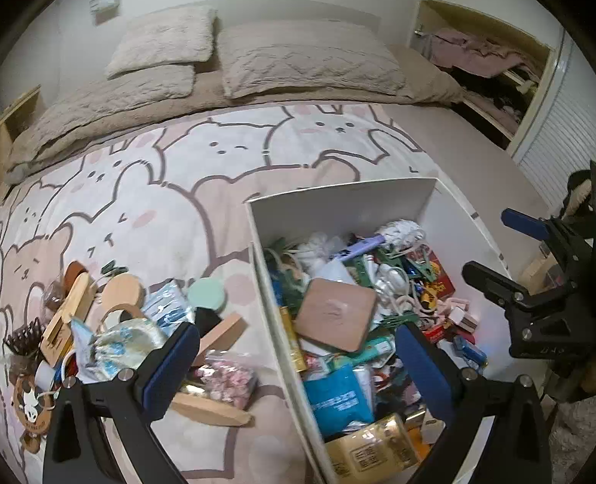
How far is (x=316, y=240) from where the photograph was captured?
290mm

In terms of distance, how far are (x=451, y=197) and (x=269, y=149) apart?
365 mm

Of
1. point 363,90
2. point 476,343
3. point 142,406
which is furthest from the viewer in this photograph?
point 363,90

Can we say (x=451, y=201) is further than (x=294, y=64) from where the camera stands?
No

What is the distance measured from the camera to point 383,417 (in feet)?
0.56

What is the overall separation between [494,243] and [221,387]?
0.55 meters

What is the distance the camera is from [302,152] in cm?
47.6

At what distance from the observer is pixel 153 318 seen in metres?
0.24

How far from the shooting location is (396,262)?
0.29 meters

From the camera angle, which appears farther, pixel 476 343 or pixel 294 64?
pixel 294 64

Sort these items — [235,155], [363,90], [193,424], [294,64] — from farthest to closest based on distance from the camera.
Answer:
[363,90] > [294,64] > [235,155] > [193,424]

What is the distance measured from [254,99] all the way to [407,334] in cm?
75.9

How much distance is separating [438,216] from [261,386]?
0.33m

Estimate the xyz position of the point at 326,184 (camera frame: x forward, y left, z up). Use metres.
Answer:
(0.422, -0.052, 0.106)

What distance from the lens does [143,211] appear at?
1.147 ft

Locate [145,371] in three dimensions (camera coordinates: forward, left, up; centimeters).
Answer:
(6.3, 5.6, -4.6)

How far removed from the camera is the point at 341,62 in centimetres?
63.4

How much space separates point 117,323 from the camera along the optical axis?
20.9 centimetres

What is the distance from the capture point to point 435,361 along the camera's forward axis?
0.07 metres

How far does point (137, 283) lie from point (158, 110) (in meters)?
0.57

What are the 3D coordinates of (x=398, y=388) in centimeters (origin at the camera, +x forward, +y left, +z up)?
(18.9, -10.3, -14.7)

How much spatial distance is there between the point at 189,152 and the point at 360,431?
553mm
